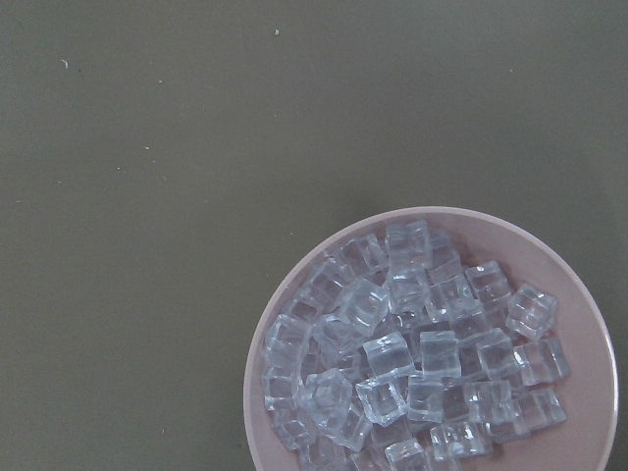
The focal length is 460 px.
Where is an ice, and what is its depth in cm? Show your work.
Location: (533, 308)
Endpoints: (520, 333), (542, 291)
Apparent size = √((542 - 520)² + (333 - 291)²) = 47 px
Actual size ≈ 2.9 cm
Distance from the camera = focal length · actual size / apparent size = 460 · 2.9 / 47 = 28.4 cm
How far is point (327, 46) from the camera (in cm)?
33.5
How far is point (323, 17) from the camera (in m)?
0.335
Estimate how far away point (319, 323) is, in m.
0.262
